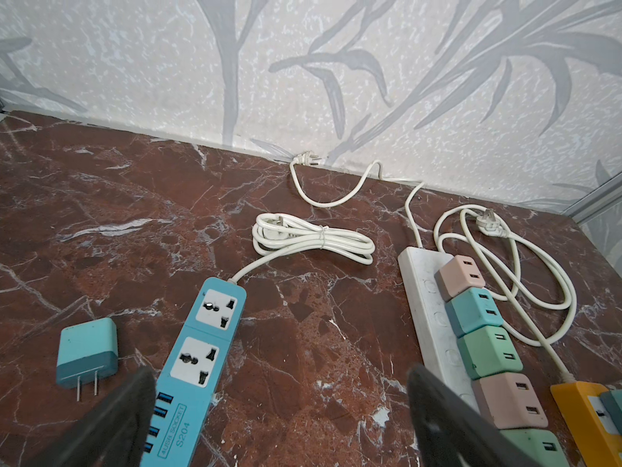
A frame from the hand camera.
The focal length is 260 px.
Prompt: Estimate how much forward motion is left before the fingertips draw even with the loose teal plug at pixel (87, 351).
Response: Close to 10.3 centimetres.

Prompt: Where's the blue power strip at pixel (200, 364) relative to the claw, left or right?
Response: Going by the photo, left.

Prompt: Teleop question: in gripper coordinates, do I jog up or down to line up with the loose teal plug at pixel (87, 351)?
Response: In the end effector's frame, the vertical direction toward the loose teal plug at pixel (87, 351) is down.

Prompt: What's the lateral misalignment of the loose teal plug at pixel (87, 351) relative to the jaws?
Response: Around 16.9 centimetres to the left.

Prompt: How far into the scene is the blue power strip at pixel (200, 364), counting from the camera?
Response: It's roughly 24.0 centimetres from the lens.

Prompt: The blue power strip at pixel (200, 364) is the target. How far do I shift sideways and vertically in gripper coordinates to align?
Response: It's 7.2 centimetres to the left and 12.1 centimetres down in the gripper's frame.

